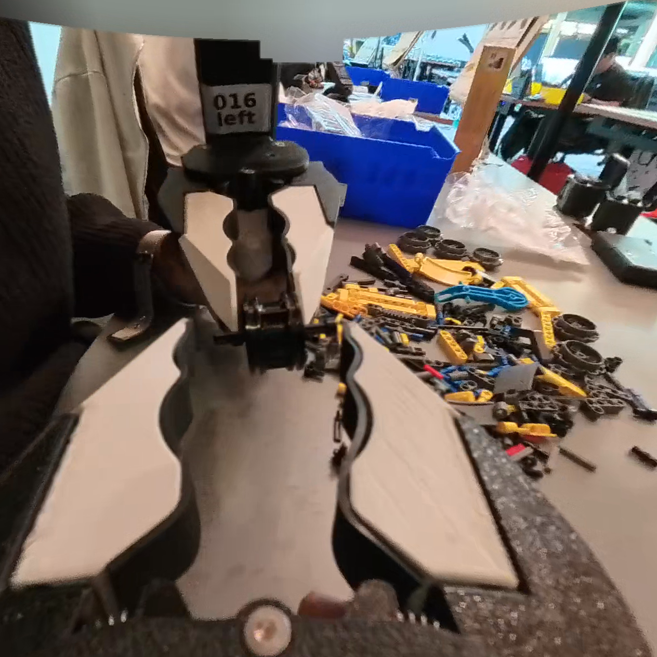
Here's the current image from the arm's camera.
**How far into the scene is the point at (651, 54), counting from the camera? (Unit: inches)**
216.2 inches

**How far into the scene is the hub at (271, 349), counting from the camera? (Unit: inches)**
6.0 inches

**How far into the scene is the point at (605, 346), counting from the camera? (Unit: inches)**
16.6 inches

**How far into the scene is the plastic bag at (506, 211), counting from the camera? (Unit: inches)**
23.2 inches

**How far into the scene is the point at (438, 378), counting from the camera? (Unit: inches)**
12.5 inches

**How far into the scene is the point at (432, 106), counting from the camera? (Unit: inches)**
79.2 inches

